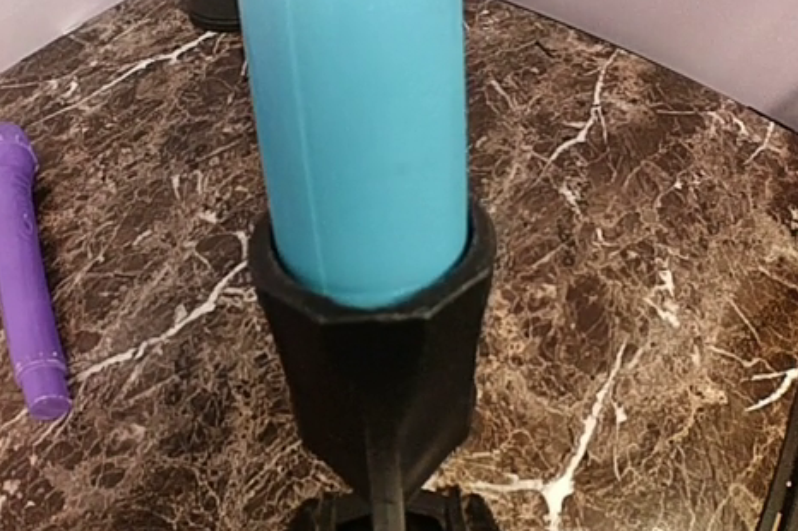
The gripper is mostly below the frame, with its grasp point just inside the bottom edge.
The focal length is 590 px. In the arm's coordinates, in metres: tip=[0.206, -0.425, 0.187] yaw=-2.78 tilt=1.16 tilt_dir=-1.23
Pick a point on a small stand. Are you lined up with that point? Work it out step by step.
Small stand: at (381, 379)
Spot straight below the gripper: (393, 521)
Offset right in the image ≈ -0.002 m
Offset up in the image ≈ 0.014 m
Image right, in the arm's axes = (cos(yaw), sin(yaw)) = (cos(-2.78), sin(-2.78)) = (-0.935, -0.354)
Image up, in the arm's axes = (-sin(yaw), cos(yaw)) = (0.354, -0.935)
Move = offset right × image right + offset up × image up = -0.002 × (-0.935, -0.354) + 0.014 × (0.354, -0.935) = (0.007, -0.012) m
New position = tip + move = (0.206, -0.425) + (0.007, -0.012) = (0.213, -0.437) m
Length of the move = √(0.007² + (-0.012)²) = 0.014 m
Lined up (within 0.02 m)? 0.014 < 0.02, so yes
